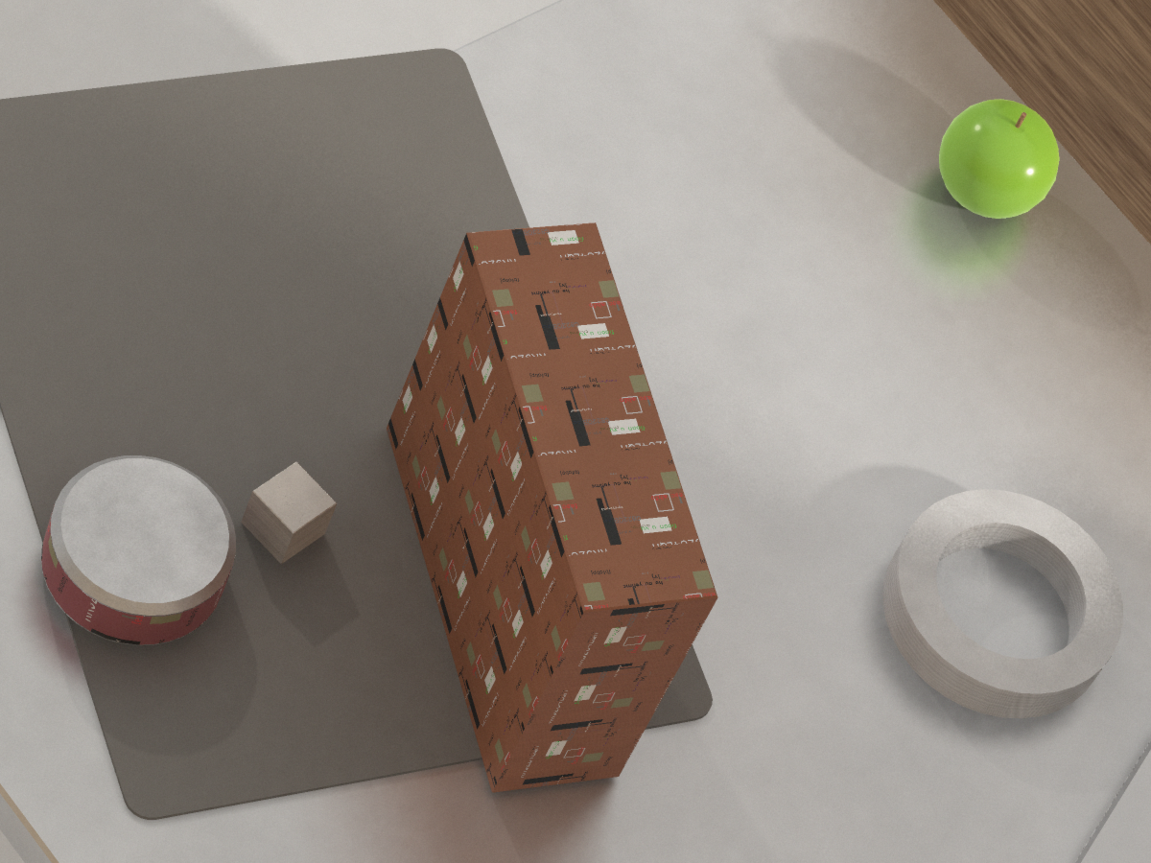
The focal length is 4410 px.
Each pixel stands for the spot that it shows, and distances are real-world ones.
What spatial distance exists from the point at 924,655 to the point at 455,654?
9.00 inches

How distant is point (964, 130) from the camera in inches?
88.21

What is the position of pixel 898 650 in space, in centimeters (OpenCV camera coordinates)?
(15.4, 10.5, 211.1)

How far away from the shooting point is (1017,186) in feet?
7.332

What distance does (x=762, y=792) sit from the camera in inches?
80.62

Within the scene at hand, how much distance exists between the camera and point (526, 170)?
2.212 m

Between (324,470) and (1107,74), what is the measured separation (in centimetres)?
58.0

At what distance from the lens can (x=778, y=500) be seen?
7.026ft

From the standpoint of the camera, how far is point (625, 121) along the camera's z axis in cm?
224.7

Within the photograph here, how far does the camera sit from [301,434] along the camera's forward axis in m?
2.087

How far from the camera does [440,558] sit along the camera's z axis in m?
2.044

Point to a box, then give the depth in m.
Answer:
(548, 507), 1.905 m

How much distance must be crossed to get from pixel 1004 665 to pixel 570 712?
0.811ft

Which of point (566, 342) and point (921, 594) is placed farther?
point (921, 594)

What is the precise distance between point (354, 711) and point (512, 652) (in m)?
0.092

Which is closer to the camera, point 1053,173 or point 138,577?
point 138,577

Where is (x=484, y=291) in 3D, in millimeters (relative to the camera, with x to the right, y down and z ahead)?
(-40, -62, 1956)
